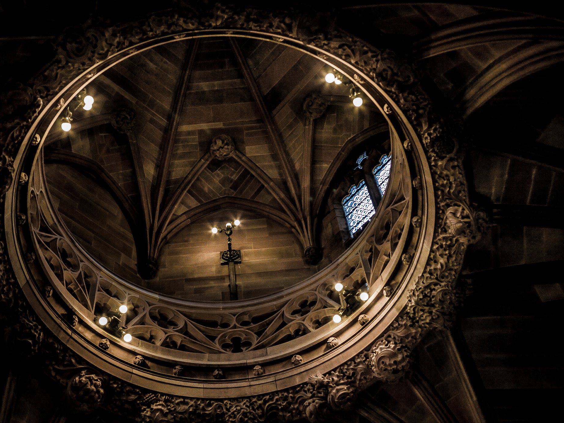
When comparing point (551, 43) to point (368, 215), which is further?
point (368, 215)

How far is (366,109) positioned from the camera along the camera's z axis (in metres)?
15.9

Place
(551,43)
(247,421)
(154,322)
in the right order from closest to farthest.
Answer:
1. (551,43)
2. (247,421)
3. (154,322)

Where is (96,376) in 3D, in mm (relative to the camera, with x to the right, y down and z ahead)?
(-3216, 2869, 10525)

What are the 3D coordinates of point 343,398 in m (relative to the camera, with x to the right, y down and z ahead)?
(1.08, 3.30, 10.70)

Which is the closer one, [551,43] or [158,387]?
[551,43]

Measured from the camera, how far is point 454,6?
29.9ft

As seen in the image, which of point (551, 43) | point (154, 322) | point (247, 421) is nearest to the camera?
point (551, 43)

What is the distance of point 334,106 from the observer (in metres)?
16.4

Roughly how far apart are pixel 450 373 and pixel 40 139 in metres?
8.49

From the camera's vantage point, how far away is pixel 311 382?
436 inches

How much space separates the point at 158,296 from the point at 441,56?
776 cm

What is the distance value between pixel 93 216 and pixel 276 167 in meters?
5.26

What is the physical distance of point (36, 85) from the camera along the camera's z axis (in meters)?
9.47

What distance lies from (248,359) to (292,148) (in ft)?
23.3

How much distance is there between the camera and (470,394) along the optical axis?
1106 cm

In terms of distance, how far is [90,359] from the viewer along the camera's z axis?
1084 centimetres

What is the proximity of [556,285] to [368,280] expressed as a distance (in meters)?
3.55

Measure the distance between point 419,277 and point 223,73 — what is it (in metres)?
8.74

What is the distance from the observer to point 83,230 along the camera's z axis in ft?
48.3

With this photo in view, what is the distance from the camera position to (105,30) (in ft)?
30.9

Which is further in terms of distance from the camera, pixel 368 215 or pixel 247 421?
pixel 368 215

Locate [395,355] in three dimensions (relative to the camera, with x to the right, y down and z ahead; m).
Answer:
(2.01, 2.55, 10.71)
